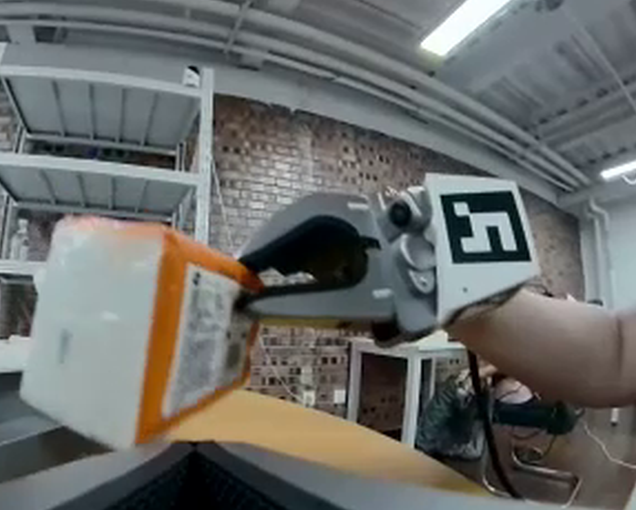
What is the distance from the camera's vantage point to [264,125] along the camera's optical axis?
230.7cm

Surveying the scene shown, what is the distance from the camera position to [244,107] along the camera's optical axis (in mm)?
2247

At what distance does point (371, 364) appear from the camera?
235.2 centimetres

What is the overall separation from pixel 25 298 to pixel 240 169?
1528mm

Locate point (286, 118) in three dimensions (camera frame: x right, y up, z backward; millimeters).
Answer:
(-184, 995, -2421)

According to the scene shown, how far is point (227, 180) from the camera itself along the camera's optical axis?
2.068 meters

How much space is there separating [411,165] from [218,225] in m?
1.869

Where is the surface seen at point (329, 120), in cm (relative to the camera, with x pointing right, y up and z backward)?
(12.3, 103.4, -263.2)

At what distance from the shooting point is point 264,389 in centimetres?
195.6

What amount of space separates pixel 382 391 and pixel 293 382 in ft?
2.306

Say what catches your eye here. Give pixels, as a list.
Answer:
- box [136,327]

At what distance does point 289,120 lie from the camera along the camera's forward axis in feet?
7.959

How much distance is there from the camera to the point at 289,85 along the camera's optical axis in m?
2.458

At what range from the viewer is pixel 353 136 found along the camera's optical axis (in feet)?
8.976
